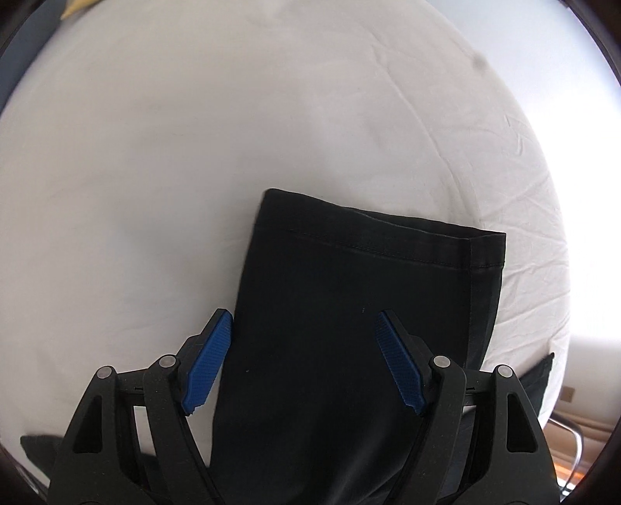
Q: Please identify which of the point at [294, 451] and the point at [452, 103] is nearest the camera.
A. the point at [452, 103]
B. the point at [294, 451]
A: B
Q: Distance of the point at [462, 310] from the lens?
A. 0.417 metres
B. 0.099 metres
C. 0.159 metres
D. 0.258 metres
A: C
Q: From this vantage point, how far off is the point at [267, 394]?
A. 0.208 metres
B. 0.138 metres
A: B
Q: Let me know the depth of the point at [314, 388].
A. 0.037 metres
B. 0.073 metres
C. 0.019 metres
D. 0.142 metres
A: D
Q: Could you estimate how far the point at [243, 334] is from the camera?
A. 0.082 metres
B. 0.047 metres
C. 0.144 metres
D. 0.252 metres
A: C
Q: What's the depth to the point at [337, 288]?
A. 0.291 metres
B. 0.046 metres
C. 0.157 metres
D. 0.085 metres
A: C
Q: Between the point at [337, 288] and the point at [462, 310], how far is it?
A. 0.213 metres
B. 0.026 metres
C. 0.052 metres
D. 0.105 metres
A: D
